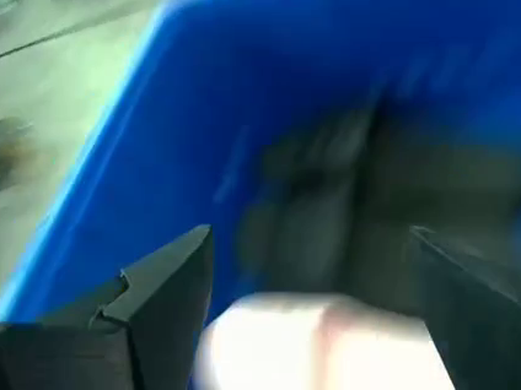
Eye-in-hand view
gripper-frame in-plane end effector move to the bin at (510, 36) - right 19.2 centimetres and up 4.6 centimetres
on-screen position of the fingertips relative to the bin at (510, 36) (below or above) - below
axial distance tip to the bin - 26.4 centimetres
